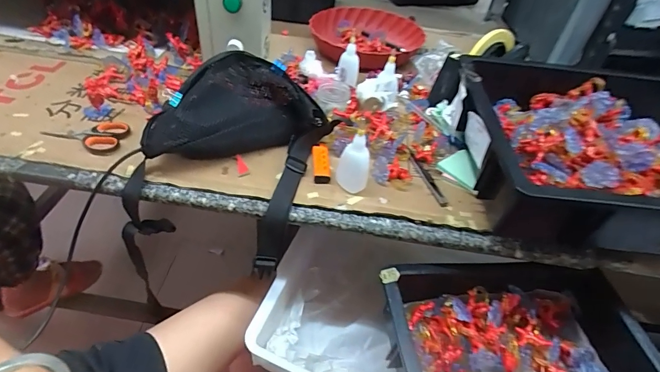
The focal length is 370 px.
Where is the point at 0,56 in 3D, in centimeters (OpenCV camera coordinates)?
(-66.2, -25.8, 70.8)

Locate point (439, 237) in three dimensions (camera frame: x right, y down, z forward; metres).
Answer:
(0.137, 0.066, 0.475)

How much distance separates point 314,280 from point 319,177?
0.23 metres

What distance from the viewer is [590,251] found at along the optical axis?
487mm

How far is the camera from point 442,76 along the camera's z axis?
0.63 metres

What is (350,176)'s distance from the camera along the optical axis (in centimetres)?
48.7

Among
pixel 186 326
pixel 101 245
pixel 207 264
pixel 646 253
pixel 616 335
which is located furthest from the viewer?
pixel 207 264

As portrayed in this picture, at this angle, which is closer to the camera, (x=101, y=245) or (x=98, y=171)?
(x=98, y=171)

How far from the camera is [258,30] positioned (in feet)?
2.23

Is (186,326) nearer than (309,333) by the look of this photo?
Yes

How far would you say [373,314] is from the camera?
2.079 ft

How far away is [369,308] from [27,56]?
831 mm

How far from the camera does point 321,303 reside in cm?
63.5

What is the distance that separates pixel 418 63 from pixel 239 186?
19.30 inches

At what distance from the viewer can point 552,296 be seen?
1.791 feet

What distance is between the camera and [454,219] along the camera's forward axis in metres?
0.48

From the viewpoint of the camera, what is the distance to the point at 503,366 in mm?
458

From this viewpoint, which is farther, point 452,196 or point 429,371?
point 452,196

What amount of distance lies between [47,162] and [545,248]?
0.67 m

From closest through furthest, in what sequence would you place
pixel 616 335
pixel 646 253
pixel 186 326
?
1. pixel 646 253
2. pixel 186 326
3. pixel 616 335

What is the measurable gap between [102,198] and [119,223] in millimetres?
99

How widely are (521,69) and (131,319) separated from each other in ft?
3.56

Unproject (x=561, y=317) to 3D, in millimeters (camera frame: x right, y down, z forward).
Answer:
(338, 193, 554)
